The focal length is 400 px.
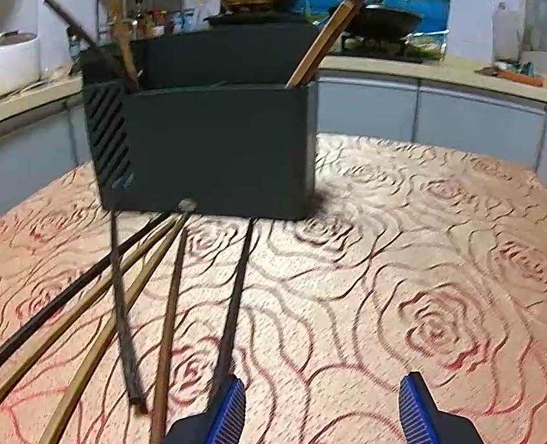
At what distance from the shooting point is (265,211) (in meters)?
0.34

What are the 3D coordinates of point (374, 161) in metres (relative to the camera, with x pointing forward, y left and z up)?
(0.495, -0.127, 0.080)

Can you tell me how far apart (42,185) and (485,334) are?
0.95 metres

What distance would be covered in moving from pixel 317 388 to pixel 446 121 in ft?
3.43

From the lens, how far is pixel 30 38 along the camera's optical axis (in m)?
0.99

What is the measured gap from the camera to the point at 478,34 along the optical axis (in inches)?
52.82

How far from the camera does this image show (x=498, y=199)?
38.9 cm

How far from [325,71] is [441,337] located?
1.03 meters

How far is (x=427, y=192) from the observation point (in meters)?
0.40

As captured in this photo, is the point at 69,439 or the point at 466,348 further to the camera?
the point at 466,348

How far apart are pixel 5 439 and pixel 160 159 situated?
0.830ft

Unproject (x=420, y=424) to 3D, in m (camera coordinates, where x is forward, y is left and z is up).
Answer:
(0.087, -0.037, -0.051)

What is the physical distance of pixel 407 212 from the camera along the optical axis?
354 mm

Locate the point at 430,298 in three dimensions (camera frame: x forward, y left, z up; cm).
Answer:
(23.7, -10.0, -4.7)

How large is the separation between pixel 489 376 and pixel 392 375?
0.175 ft

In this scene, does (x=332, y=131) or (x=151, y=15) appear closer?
(x=332, y=131)

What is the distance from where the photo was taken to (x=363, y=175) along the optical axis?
0.44 m

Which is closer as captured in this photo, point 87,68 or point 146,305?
point 146,305

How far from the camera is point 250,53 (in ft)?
1.05

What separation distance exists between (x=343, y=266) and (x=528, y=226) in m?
0.21

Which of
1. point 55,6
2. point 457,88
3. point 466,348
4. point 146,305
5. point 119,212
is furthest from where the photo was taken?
point 457,88

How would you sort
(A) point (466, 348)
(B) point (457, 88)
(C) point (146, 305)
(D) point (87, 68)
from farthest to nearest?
(B) point (457, 88) > (D) point (87, 68) > (C) point (146, 305) > (A) point (466, 348)

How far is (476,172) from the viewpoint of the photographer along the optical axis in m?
0.47
